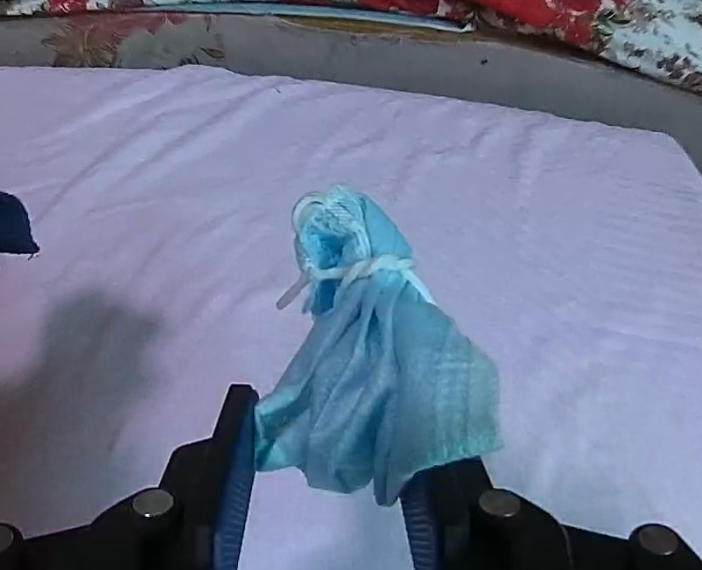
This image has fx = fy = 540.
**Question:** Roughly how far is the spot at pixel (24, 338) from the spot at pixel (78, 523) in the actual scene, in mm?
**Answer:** 110 mm.

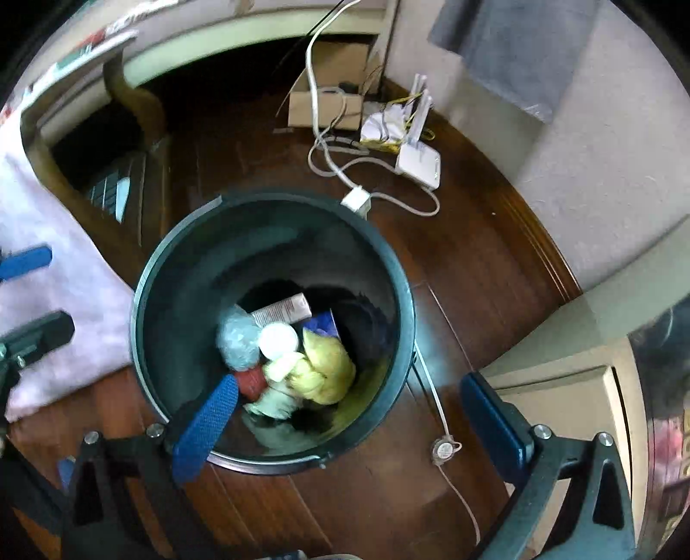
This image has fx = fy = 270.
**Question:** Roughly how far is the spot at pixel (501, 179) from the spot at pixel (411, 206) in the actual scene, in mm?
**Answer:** 262 mm.

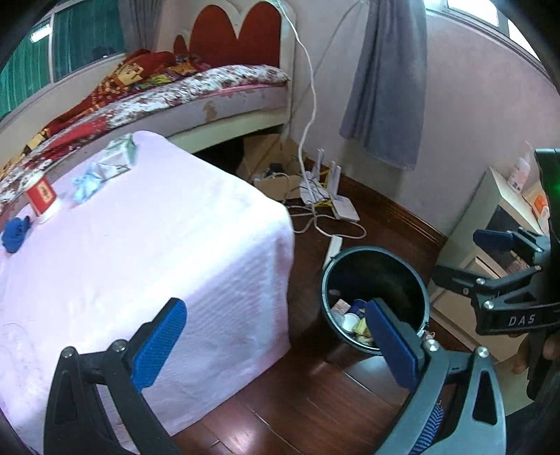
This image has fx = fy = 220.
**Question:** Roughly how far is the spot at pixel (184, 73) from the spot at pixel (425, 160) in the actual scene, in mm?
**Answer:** 1429 mm.

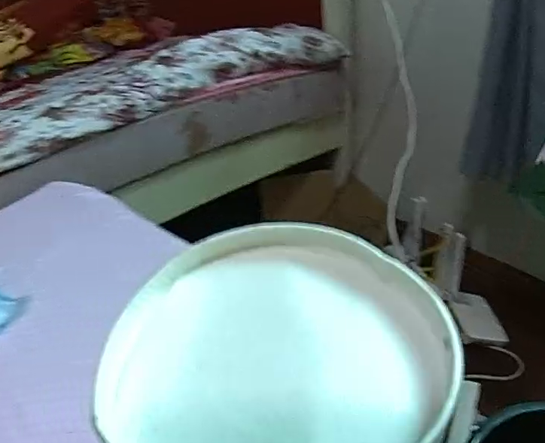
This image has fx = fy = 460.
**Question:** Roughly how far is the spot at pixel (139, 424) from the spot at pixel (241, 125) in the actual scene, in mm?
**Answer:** 856 mm.

